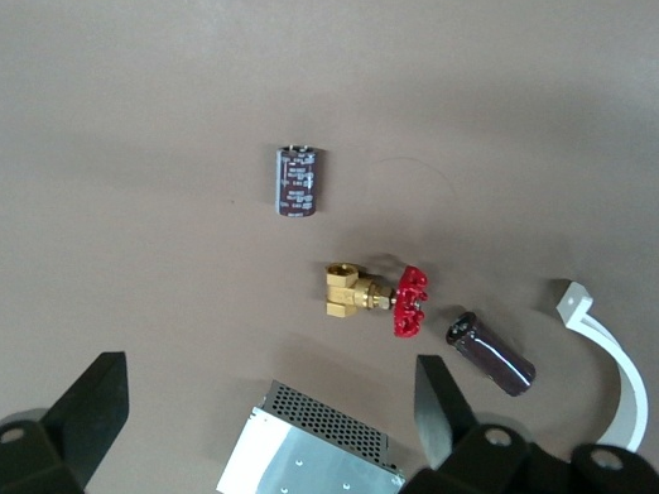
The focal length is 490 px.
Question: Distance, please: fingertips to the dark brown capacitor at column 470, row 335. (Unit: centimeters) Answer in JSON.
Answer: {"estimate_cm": 22.6}

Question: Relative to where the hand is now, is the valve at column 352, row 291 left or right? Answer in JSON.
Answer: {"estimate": "right"}

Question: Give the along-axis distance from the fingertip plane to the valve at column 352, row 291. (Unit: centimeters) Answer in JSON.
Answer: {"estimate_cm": 19.2}

